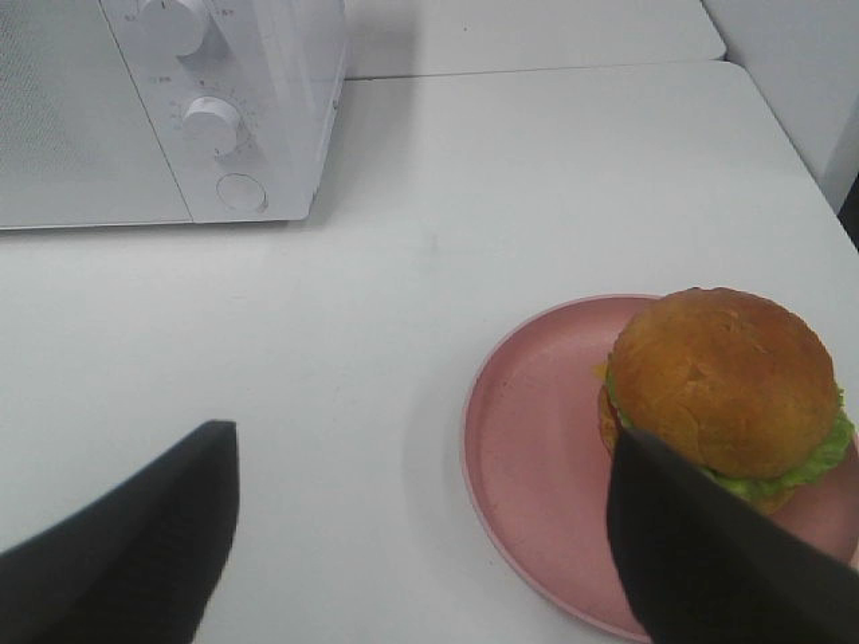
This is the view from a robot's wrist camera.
the round pink plate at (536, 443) vs the burger gripper proximity: The burger
